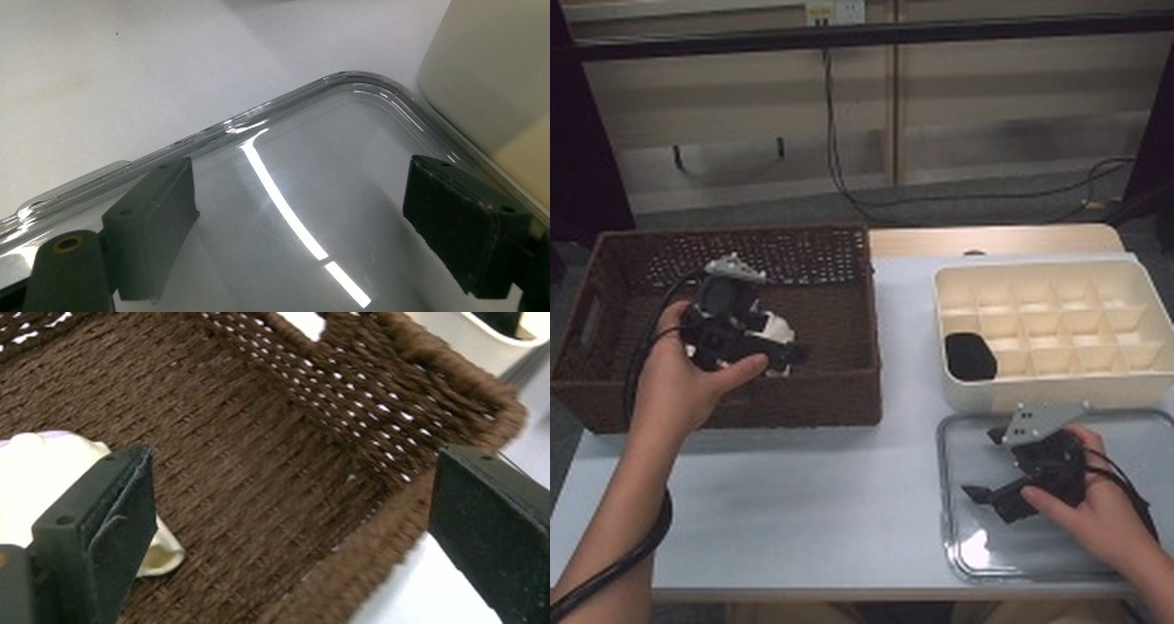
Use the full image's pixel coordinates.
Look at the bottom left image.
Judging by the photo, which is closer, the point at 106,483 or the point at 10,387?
the point at 106,483

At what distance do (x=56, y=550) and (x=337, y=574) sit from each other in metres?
0.094

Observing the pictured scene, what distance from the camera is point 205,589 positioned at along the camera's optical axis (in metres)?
0.222

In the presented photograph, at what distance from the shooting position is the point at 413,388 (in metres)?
0.182

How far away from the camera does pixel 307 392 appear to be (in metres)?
0.250

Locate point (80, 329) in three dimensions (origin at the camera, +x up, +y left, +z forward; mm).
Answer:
(100, 141, 278)

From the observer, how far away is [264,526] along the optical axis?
240mm

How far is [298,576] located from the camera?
0.232 meters

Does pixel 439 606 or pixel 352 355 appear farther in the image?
pixel 439 606

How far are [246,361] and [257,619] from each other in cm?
16.9

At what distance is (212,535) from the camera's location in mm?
235

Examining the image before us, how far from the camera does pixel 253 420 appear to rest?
268mm

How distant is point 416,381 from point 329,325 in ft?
0.161

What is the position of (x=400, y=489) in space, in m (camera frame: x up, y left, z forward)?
(-0.012, -0.074, 0.245)

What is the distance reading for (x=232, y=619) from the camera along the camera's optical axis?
0.718 feet

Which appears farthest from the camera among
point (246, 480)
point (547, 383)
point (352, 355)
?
point (547, 383)

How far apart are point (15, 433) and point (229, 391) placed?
0.139 meters
